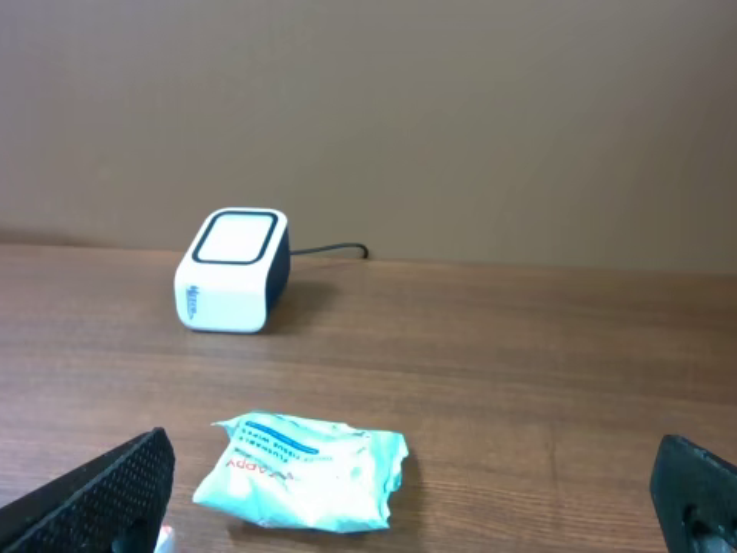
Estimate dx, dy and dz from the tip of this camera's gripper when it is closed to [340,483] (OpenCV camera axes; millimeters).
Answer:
(-24, 83, 190)

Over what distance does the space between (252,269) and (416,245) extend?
227 mm

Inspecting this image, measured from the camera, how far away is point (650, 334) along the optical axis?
0.460 meters

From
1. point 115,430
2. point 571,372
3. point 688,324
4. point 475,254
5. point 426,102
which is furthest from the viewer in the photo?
point 475,254

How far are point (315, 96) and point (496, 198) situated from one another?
24.0cm

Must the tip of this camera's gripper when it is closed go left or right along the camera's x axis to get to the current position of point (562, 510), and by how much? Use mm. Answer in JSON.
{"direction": "right", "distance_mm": 109}

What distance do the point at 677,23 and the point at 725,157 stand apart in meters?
0.154

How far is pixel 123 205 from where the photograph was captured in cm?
68.0

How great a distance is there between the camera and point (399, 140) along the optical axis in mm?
572

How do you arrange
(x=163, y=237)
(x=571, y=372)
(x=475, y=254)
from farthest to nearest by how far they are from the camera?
(x=163, y=237)
(x=475, y=254)
(x=571, y=372)

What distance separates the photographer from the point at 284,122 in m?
0.589

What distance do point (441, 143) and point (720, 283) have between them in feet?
1.211

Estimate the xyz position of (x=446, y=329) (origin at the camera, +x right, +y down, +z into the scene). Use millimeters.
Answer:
(77, 52, 485)

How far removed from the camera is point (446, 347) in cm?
45.5

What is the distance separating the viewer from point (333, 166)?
0.602 meters

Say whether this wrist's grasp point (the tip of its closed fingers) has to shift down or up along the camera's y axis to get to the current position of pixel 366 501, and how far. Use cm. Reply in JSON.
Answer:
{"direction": "down", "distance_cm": 8.9}

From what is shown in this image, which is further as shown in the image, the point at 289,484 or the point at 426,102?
the point at 426,102

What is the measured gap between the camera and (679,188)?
1.754 ft

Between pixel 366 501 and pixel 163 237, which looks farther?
pixel 163 237

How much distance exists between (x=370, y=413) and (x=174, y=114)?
1.445 feet

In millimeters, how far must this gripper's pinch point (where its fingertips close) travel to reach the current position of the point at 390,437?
234

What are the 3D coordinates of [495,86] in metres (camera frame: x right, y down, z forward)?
(0.138, -0.205, 0.526)

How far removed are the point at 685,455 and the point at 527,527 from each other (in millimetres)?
237

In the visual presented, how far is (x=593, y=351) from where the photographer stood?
0.440 meters

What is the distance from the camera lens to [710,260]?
0.563 metres

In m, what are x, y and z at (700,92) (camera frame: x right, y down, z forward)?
(0.349, -0.193, 0.488)

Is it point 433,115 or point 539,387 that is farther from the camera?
point 433,115
